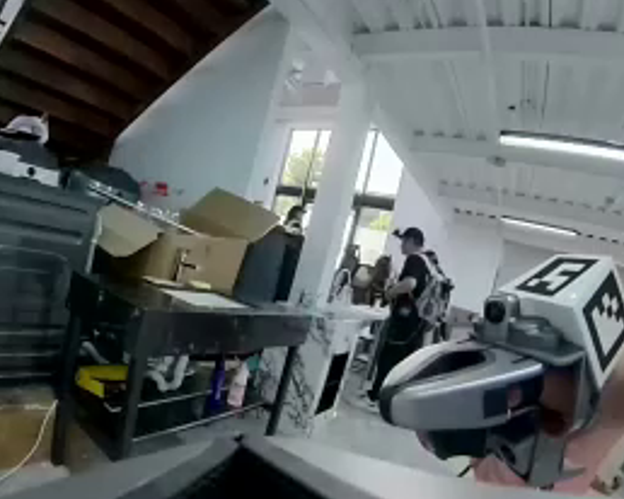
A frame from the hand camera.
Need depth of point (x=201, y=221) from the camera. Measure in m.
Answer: 2.077 meters
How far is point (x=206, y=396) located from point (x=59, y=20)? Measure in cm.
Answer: 246.2 centimeters
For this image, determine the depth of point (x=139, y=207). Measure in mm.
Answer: 1669 millimeters
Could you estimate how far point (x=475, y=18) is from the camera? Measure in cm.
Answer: 216.7 centimeters
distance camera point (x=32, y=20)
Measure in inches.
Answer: 67.6 inches
